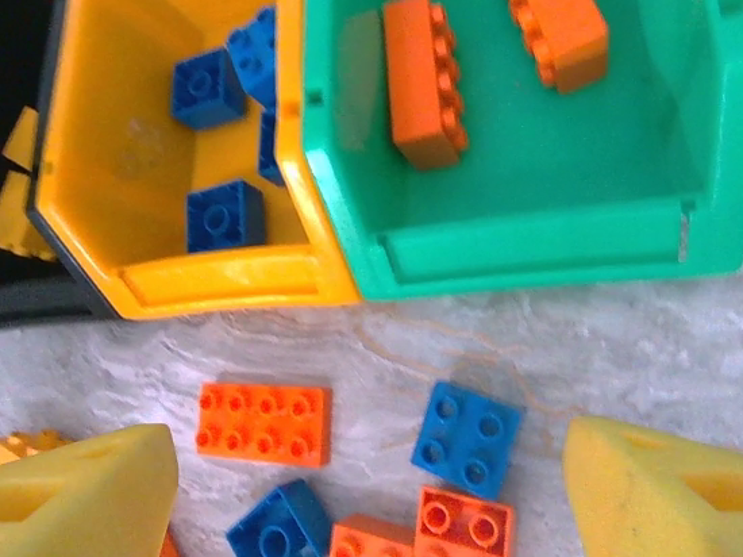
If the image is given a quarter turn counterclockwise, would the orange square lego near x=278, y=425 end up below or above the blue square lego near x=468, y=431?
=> Below.
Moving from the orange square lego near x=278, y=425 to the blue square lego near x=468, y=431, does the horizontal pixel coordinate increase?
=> Yes.
